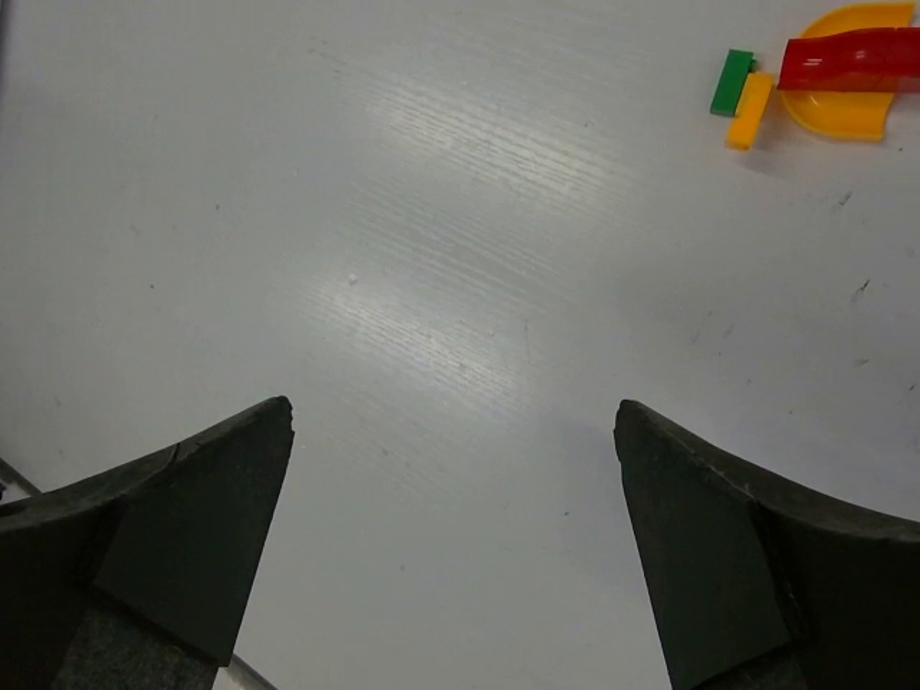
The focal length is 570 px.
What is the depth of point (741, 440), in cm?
24.7
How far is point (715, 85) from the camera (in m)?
0.24
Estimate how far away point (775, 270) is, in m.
0.23
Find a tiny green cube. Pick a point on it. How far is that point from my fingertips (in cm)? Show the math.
Where the fingertips would meet: pixel (450, 412), depth ≈ 14.9 cm
Tiny green cube: pixel (739, 63), depth ≈ 22.6 cm
Ahead = object depth - fingertip depth = 22.6 - 14.9 = 7.7 cm
Right of the fingertips ≈ 11.4 cm
Down from the fingertips ≈ -13.1 cm
Distance = sqrt(ahead^2 + right^2 + down^2) = sqrt(7.7^2 + 11.4^2 + (-13.1)^2) = 19.0 cm
